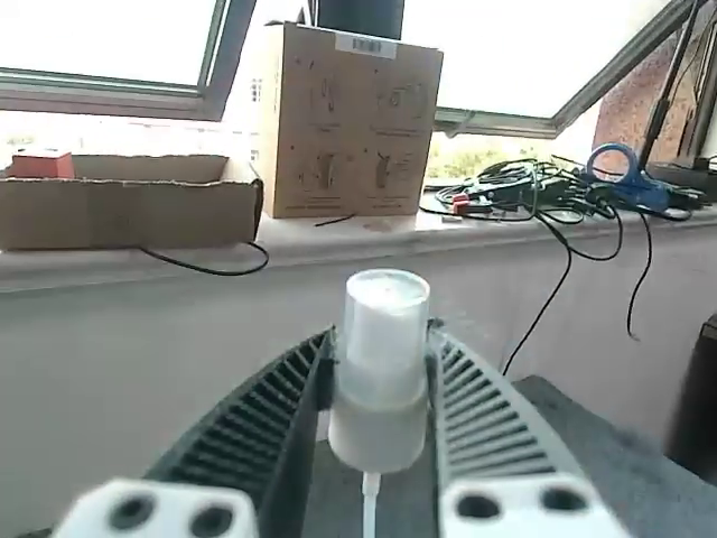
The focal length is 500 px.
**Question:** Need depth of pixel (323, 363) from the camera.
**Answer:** 12.7 cm from the camera.

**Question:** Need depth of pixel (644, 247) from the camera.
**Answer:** 80.9 cm from the camera.

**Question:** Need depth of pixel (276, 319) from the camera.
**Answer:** 51.4 cm from the camera.

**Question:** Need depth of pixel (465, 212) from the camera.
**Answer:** 62.0 cm from the camera.

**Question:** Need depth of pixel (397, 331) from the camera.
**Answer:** 12.3 cm from the camera.

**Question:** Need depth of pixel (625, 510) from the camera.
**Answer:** 55.6 cm from the camera.

